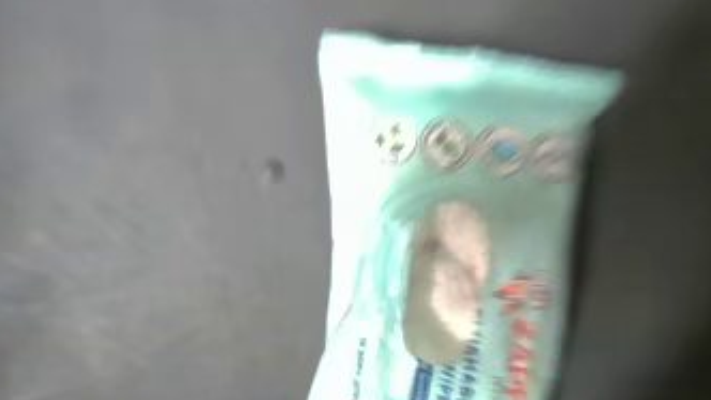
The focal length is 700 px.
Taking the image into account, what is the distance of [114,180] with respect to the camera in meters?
0.218

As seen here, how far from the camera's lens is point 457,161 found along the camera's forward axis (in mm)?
217

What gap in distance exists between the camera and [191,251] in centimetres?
22.1

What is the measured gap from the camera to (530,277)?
8.70 inches

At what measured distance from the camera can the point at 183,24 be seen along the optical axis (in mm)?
214

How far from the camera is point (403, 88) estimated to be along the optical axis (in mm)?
216

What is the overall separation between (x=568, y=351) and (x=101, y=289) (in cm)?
15.1

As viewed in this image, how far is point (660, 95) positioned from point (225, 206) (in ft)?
0.475

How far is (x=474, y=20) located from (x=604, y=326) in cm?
11.0

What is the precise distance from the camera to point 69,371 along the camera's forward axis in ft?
0.731

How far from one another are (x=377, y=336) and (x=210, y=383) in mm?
55

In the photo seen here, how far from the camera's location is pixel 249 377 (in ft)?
0.734

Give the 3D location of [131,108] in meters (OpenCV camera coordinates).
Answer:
(-0.066, -0.027, 0.216)

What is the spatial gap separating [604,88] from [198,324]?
150 millimetres

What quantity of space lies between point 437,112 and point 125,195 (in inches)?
3.87

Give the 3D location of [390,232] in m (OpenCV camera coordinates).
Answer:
(0.012, 0.010, 0.219)

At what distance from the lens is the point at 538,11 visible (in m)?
0.216

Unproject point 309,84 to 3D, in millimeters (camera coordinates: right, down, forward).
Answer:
(-13, -35, 216)
